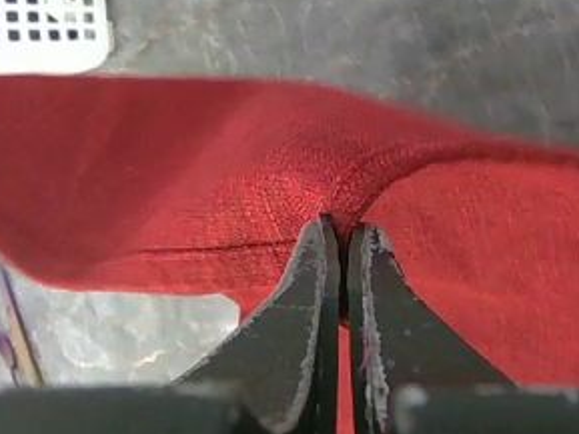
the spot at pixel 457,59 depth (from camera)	12.3 inches
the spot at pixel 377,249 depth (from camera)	5.0 inches
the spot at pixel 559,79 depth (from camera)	11.1 inches
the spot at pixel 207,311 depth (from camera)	19.0 inches
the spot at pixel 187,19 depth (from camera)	17.6 inches
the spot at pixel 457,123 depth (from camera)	12.6 inches
